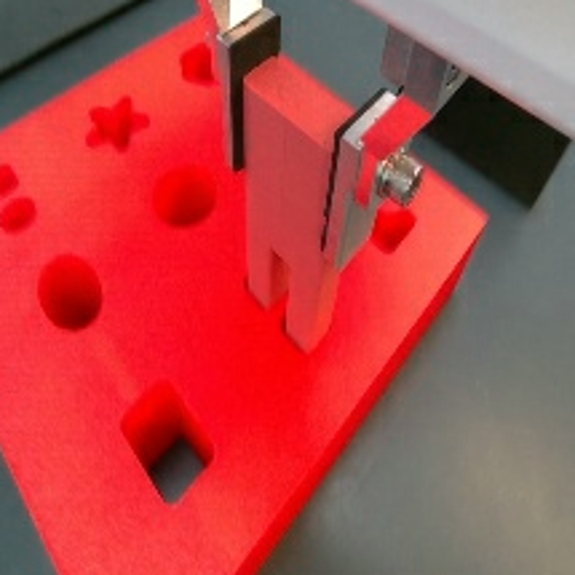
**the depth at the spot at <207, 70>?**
0.300 m

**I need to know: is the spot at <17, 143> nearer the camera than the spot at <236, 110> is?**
no

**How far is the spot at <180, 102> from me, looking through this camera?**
0.257 m

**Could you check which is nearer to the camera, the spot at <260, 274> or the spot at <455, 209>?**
the spot at <260, 274>

